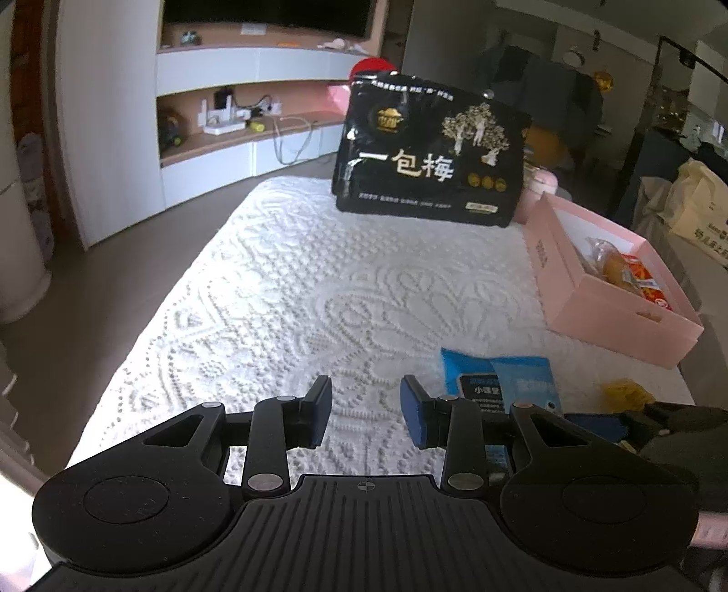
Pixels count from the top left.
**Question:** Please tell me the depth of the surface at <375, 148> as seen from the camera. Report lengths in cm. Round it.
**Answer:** 35 centimetres

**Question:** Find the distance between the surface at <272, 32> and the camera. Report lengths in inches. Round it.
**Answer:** 57 inches

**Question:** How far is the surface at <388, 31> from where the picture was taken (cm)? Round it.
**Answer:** 208 centimetres

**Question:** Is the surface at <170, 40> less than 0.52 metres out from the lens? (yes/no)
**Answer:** No

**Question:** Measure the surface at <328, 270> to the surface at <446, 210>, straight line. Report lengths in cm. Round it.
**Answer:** 18 centimetres

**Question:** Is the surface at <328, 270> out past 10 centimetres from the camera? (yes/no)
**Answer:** Yes

